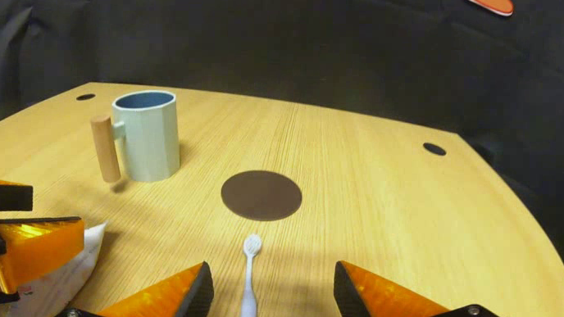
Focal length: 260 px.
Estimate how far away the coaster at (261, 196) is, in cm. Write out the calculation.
Physical size ≈ 8.1 cm
Edge pixels: (221, 195), (302, 195)
Size in the image = 302 - 221 = 81 px
Distance from the camera = focal length · physical size / size in the image = 260 · 8.1 / 81 = 26.0 cm
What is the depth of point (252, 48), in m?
0.502
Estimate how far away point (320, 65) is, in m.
0.496
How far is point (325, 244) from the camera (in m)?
0.210
